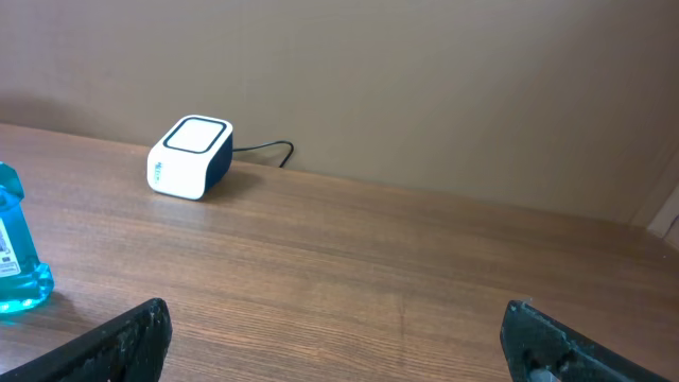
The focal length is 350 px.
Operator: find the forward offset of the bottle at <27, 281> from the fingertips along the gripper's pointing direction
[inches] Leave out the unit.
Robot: 6.1
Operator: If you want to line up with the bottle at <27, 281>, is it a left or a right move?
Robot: left
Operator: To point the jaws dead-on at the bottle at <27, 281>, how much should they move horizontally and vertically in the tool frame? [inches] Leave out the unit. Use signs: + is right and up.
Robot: -10.2, -4.6
